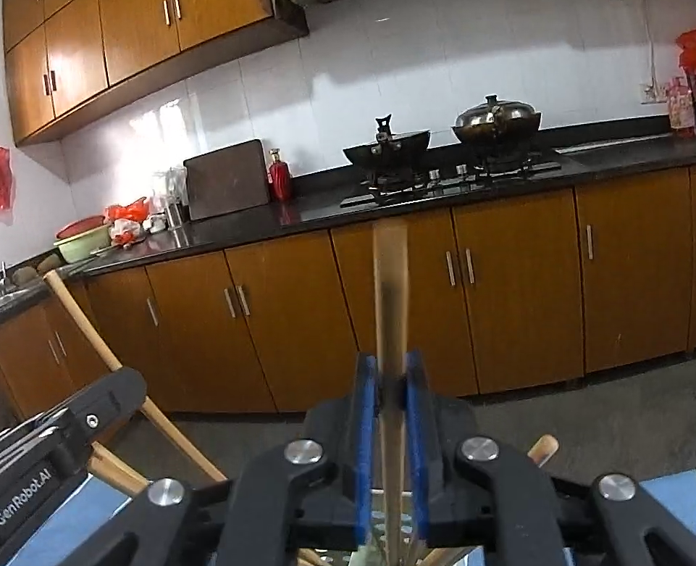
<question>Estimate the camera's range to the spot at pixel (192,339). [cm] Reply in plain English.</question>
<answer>Relative to the camera, the spot at pixel (192,339) sits at a depth of 164 centimetres.</answer>
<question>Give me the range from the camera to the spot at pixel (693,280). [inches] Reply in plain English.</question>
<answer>The camera is separated from the spot at pixel (693,280) by 46 inches.</answer>
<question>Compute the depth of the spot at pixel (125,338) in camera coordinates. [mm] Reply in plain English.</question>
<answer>From the lens, the spot at pixel (125,338) is about 1727 millimetres away.</answer>
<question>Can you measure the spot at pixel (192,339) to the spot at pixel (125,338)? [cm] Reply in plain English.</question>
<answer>The distance from the spot at pixel (192,339) to the spot at pixel (125,338) is 36 centimetres.</answer>
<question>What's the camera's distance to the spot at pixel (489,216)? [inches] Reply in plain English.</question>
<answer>From where the picture was taken, the spot at pixel (489,216) is about 49 inches away.</answer>
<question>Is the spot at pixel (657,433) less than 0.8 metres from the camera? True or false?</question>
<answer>False</answer>
